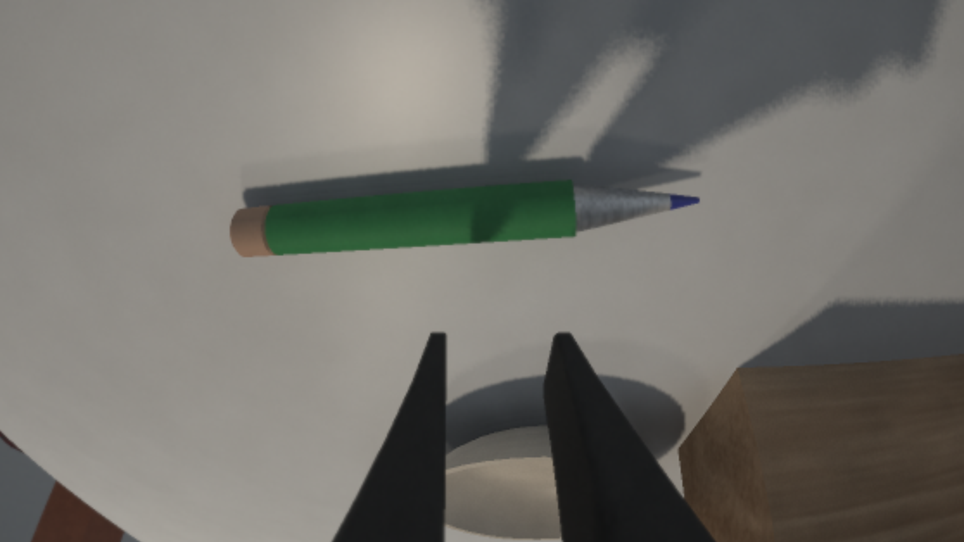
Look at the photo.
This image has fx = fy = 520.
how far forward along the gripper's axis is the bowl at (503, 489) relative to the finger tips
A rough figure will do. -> about 2 inches
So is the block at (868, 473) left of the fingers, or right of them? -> right
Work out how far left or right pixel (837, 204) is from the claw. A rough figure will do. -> 3 inches right
